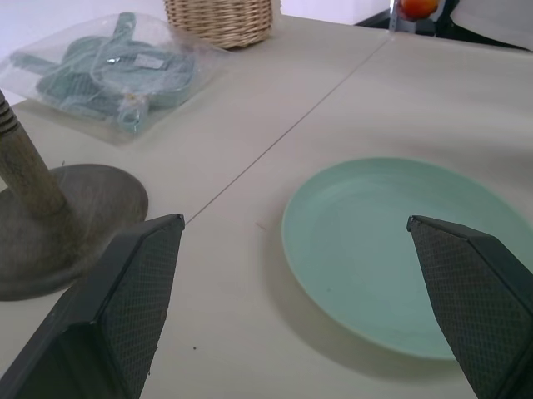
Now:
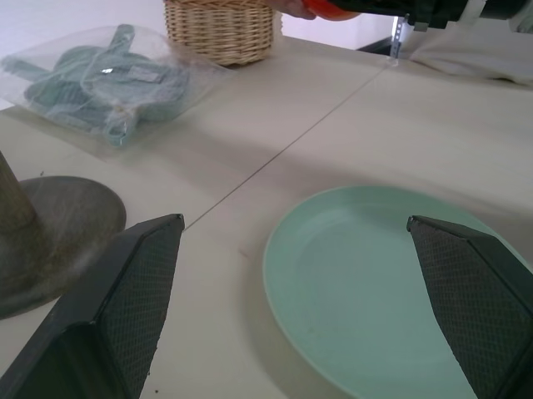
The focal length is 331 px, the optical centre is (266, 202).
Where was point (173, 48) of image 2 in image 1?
[175, 34]
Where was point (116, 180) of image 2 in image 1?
[134, 165]
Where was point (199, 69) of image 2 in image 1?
[202, 53]
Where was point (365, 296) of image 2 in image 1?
[378, 257]
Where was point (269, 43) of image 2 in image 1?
[269, 23]
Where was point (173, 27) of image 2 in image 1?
[173, 12]
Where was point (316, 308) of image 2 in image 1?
[333, 269]
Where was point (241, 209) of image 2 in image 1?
[256, 185]
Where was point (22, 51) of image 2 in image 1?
[28, 45]
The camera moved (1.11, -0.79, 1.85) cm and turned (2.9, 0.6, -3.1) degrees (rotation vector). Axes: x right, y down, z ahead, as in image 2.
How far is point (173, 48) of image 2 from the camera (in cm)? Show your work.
Same point in image 1: (175, 34)
Lens distortion: small
Without the rotation = (175, 34) rotated by (-2.9, -0.6, 3.1) degrees = (182, 50)
Disparity in x = 182 - 173 = 9 px, too small to triangulate
Estimated depth ≈ 54.5 cm
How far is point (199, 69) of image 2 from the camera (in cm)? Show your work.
Same point in image 1: (202, 53)
Lens distortion: small
Without the rotation = (202, 53) rotated by (-2.9, -0.6, 3.1) degrees = (207, 69)
Disparity in x = 207 - 199 = 8 px, too small to triangulate
Estimated depth ≈ 52.3 cm
